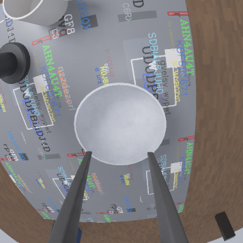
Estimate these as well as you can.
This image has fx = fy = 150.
Give the depth of the mug near (29, 0) relative to the camera. Roughly is fine. 0.19 metres.
What's the depth of the bowl near (120, 123) in this frame? Roughly is fine. 0.31 metres.
Which one is closer to the lens, the spot at (5, 59) or the spot at (49, 8), in this image? The spot at (49, 8).
From the camera's viewpoint, is the spot at (184, 117) closer in than the spot at (64, 42)? Answer yes or no. No.
